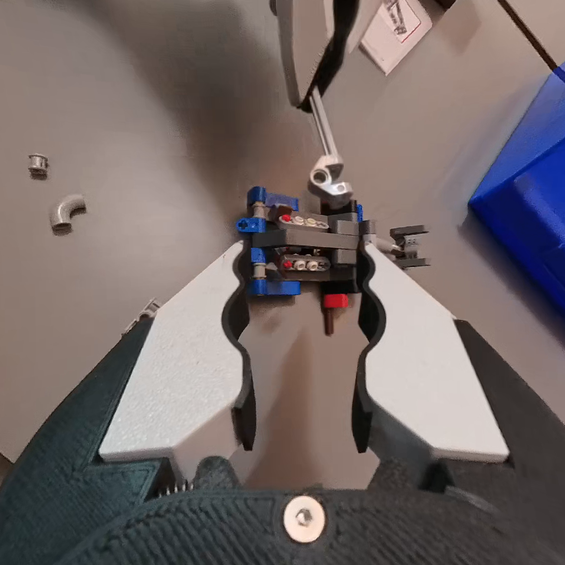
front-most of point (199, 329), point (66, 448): point (66, 448)
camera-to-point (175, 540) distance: 4.9 centimetres
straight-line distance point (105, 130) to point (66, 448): 18.1 centimetres
